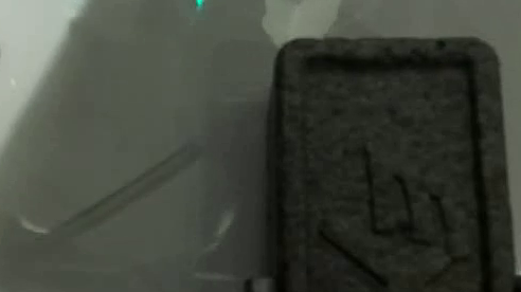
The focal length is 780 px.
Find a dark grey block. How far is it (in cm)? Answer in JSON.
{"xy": [393, 225], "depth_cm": 15.9}
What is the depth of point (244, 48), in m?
0.216
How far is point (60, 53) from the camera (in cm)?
21.2
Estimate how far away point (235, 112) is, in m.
0.214
